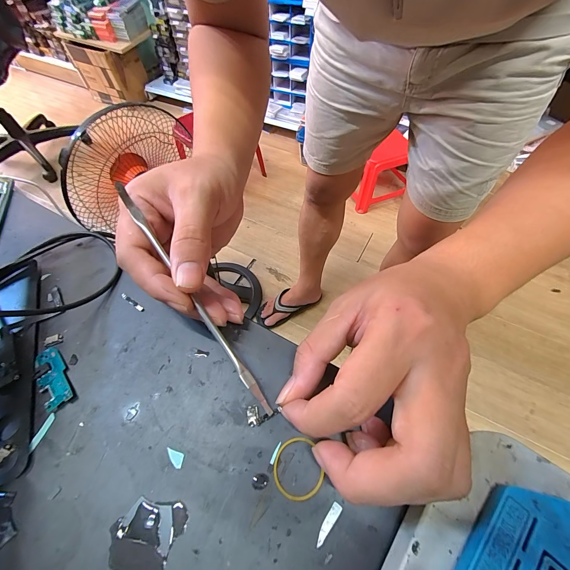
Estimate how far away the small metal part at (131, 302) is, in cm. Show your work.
Edges: (121, 293), (144, 311)
Physical size ≈ 2.2 cm
Size in pixels = √((144 - 121)² + (311 - 293)²) = 29 px
Focal length ≈ 290 px
Depth = focal length × physical size / size in pixels = 290 × 2.2 / 29 = 22.0 cm
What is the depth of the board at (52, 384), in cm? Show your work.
Edges: (43, 350), (61, 406)
Physical size ≈ 3.8 cm
Size in pixels = √((61 - 43)² + (406 - 350)²) = 59 px
Depth = focal length × physical size / size in pixels = 290 × 3.8 / 59 = 18.7 cm
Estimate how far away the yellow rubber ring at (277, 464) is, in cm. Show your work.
Edges: (298, 436), (298, 502)
Physical size ≈ 3.6 cm
Size in pixels = 502 - 436 = 66 px
Depth = focal length × physical size / size in pixels = 290 × 3.6 / 66 = 15.8 cm
